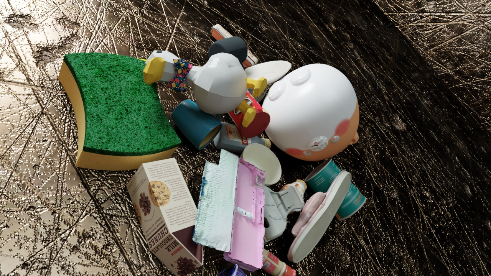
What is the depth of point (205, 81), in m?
0.732
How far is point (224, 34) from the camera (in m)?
1.117
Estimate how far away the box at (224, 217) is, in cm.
70.6
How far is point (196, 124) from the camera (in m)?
0.808
